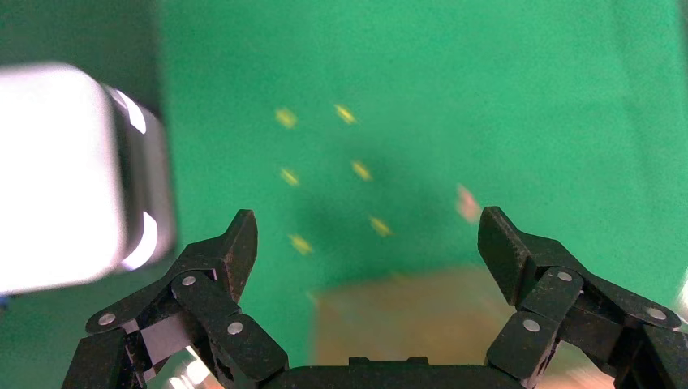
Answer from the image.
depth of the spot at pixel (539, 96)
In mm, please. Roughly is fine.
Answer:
Roughly 402 mm.
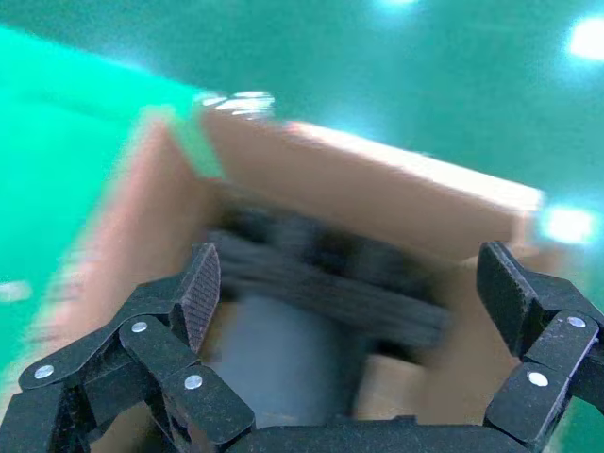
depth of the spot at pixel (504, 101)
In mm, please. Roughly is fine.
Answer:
Roughly 478 mm.
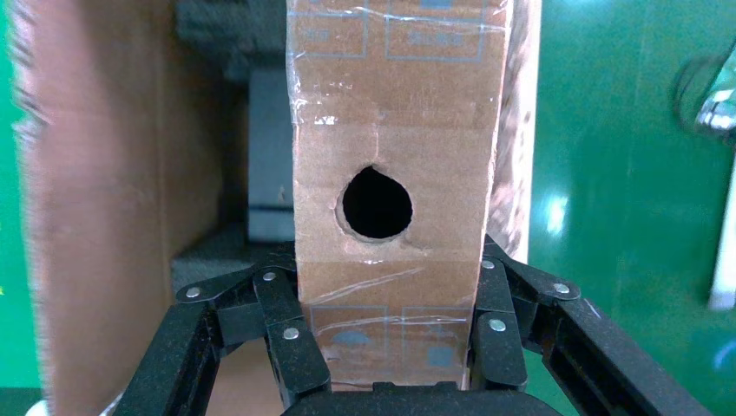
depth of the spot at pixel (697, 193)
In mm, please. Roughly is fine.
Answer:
Roughly 445 mm.
